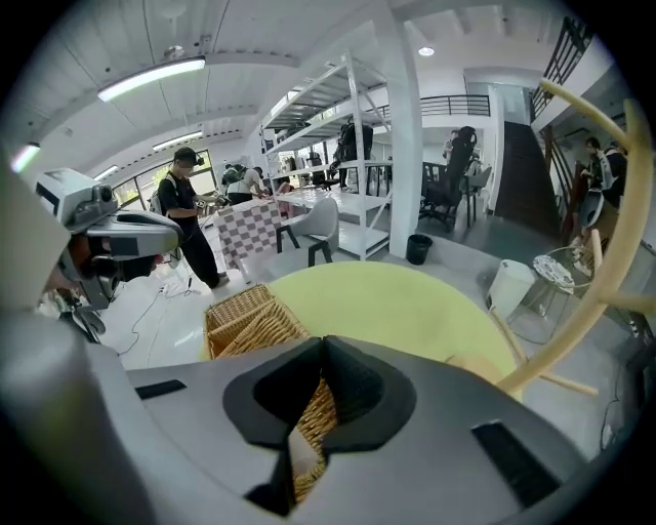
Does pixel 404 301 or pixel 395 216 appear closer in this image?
pixel 404 301

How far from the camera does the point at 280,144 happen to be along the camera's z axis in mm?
1759

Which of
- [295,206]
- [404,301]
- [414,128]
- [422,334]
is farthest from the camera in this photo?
[295,206]

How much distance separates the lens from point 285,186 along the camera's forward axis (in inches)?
114.47

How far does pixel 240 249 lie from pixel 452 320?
164.2cm

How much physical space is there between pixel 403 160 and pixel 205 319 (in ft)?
5.50

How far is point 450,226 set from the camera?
1534 mm

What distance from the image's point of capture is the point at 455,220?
1661 millimetres

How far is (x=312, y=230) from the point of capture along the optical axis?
116.9 centimetres

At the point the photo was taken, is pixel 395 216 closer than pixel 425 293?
No

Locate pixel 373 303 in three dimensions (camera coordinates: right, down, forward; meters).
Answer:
(0.111, 0.101, 0.342)

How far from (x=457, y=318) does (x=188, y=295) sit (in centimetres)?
242.6

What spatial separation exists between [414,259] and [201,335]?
2.23m

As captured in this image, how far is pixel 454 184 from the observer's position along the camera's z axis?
3.996 ft

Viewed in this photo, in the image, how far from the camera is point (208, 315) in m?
0.23

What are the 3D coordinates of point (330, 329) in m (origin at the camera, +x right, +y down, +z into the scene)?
(0.010, 0.147, 0.306)

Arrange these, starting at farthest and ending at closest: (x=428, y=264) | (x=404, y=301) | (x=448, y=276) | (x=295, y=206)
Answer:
1. (x=295, y=206)
2. (x=428, y=264)
3. (x=448, y=276)
4. (x=404, y=301)

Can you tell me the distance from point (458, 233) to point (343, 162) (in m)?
1.47

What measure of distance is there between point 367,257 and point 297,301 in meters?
1.33

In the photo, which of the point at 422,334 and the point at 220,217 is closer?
the point at 422,334

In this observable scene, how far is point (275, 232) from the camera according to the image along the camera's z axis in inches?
63.89

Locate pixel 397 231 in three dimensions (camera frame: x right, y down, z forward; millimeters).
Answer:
(780, -305, 1586)

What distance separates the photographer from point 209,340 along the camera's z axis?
0.18 meters
